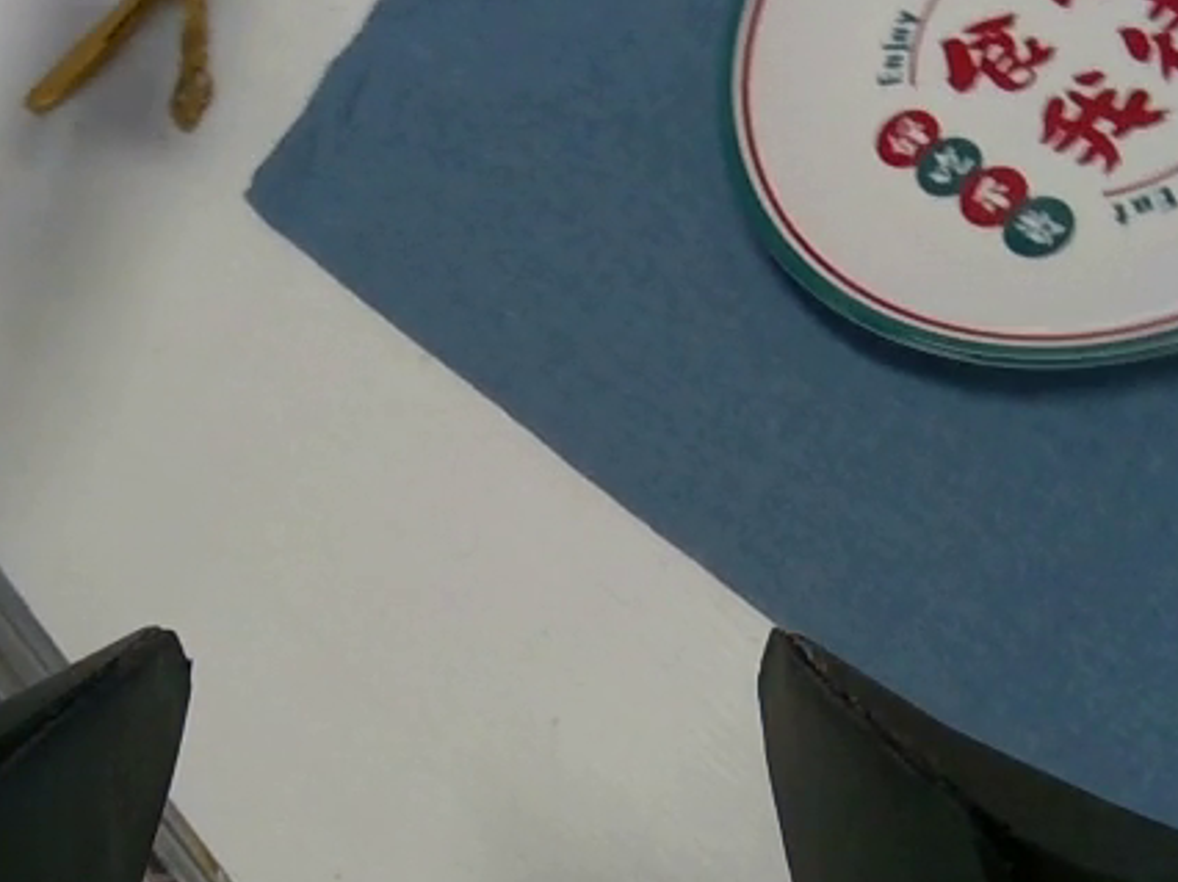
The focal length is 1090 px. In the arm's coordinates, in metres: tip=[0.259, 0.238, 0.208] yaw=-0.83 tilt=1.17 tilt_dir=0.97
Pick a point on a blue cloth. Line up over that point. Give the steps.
Blue cloth: at (1129, 573)
Going straight down, the gripper lands at: (815, 727)
Error right in the picture ≈ 0.085 m
Error up in the picture ≈ 0.037 m
Picture right, in the arm's axes = (cos(yaw), sin(yaw)) = (cos(-0.83), sin(-0.83)) = (0.675, -0.738)
Picture up, in the arm's axes = (-sin(yaw), cos(yaw)) = (0.738, 0.675)
Move = error right · picture right + error up · picture up = 0.085 · (0.675, -0.738) + 0.037 · (0.738, 0.675) = (0.085, -0.038) m
New position = tip + move = (0.259, 0.238) + (0.085, -0.038) = (0.344, 0.200) m
Distance to move = √(0.085² + (-0.038)²) = 0.093 m
Lined up to begin with (within 0.02 m)? 0.093 ≥ 0.02, so no
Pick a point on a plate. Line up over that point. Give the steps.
Plate: at (1066, 106)
Going straight down, the gripper lands at: (815, 727)
Error right in the picture ≈ 0.084 m
Error up in the picture ≈ 0.172 m
Picture right, in the arm's axes = (cos(yaw), sin(yaw)) = (cos(-0.83), sin(-0.83)) = (0.675, -0.738)
Picture up, in the arm's axes = (-sin(yaw), cos(yaw)) = (0.738, 0.675)
Move = error right · picture right + error up · picture up = 0.084 · (0.675, -0.738) + 0.172 · (0.738, 0.675) = (0.184, 0.054) m
New position = tip + move = (0.259, 0.238) + (0.184, 0.054) = (0.443, 0.292) m
Distance to move = √(0.184² + 0.054²) = 0.192 m
Lined up to begin with (within 0.02 m)? 0.192 ≥ 0.02, so no
